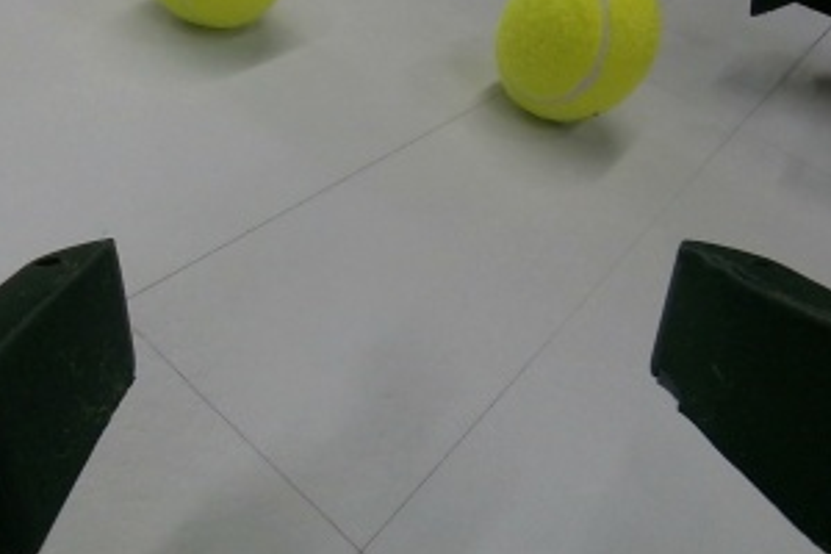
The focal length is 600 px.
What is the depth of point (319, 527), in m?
0.137
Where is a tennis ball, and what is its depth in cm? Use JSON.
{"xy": [577, 34], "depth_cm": 22.8}
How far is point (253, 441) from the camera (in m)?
0.147
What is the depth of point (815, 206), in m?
0.277
